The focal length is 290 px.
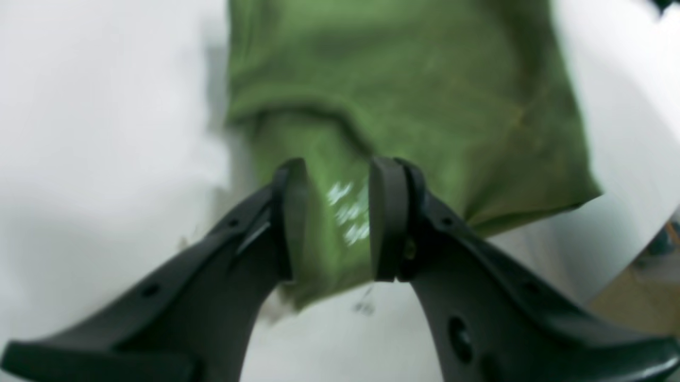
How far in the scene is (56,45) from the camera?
0.208m

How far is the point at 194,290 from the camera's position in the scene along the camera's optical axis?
62 mm

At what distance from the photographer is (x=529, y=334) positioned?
0.053 metres

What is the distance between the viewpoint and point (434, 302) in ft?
0.282

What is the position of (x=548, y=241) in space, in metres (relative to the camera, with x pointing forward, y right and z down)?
(0.222, 0.157, 0.036)

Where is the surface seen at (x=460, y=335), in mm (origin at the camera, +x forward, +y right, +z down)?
(74, 29, 36)

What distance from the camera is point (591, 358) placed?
43mm

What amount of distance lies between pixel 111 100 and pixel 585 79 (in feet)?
1.244

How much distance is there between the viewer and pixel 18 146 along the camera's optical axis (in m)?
0.196

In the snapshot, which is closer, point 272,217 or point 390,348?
point 272,217

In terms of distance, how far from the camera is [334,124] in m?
0.211

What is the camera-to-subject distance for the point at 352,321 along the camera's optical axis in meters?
0.196

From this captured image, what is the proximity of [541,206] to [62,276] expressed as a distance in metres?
0.336

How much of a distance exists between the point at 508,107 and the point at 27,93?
36.0 cm

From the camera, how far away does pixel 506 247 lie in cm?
21.5

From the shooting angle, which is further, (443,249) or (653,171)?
(653,171)

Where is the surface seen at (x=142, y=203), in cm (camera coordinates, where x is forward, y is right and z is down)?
(19.8, -14.0, 0.6)

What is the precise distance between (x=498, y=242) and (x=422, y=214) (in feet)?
0.533

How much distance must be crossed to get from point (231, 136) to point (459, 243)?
0.184m

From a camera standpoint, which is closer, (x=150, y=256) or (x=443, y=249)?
(x=443, y=249)

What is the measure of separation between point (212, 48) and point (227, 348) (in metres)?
0.219
